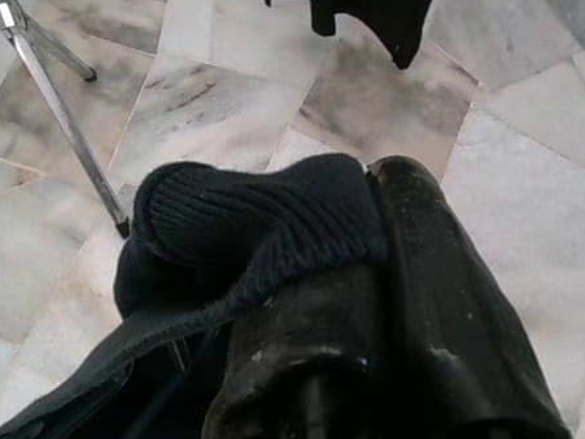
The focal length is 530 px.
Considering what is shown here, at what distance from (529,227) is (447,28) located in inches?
19.41

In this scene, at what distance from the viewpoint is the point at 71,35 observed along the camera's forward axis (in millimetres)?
1241

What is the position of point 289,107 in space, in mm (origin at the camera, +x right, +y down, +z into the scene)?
(-5, -224, 1081)

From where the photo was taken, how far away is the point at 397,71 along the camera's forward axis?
1.09 meters

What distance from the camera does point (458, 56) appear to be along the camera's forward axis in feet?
3.59

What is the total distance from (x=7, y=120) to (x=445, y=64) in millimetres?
910

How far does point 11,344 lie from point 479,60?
102.9cm

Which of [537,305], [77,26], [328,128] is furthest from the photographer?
[77,26]

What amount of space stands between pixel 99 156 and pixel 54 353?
386 mm

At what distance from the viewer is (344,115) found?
1.06 meters

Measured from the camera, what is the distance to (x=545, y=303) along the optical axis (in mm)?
840

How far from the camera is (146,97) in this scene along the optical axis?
113.4 cm

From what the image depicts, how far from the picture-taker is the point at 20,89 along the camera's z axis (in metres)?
1.18

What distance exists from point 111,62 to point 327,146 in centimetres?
52.2

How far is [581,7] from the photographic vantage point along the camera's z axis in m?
1.12

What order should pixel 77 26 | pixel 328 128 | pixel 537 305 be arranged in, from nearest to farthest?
1. pixel 537 305
2. pixel 328 128
3. pixel 77 26

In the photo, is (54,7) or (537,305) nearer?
(537,305)

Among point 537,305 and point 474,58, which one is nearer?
point 537,305

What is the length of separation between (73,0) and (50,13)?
0.199 feet

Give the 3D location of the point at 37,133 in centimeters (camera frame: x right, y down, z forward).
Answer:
(-51.1, -17.1, 112.2)

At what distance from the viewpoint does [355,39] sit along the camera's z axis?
114.5 centimetres

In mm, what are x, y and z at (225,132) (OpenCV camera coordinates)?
(-130, -170, 1069)

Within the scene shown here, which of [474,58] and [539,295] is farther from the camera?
[474,58]
